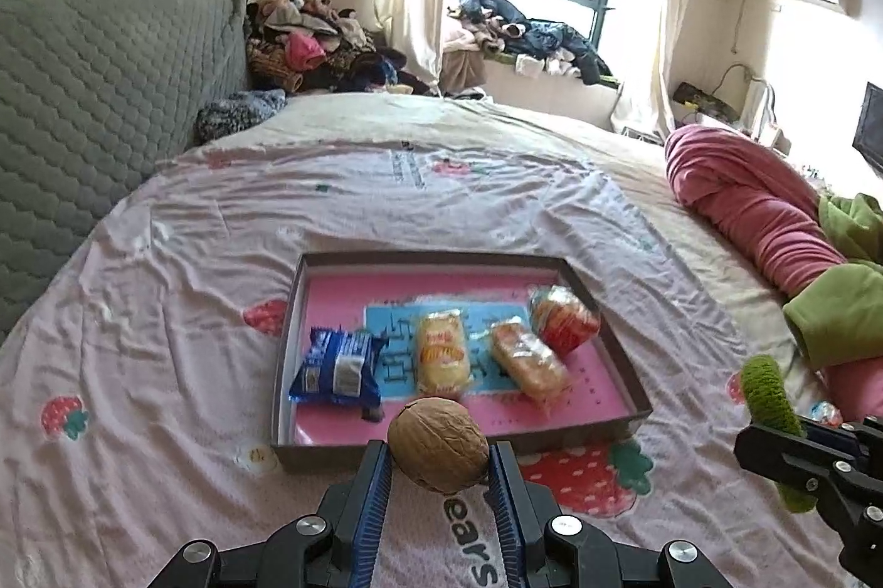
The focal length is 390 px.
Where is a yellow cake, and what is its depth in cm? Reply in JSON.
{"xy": [443, 352], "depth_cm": 31.7}
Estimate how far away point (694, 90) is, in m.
2.09
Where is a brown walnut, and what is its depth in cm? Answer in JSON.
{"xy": [438, 452], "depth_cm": 11.2}
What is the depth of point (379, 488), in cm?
10.3
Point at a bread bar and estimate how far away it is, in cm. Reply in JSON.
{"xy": [528, 358], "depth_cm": 32.5}
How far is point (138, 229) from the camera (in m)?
0.43
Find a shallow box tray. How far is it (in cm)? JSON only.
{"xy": [318, 264], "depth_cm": 40.0}
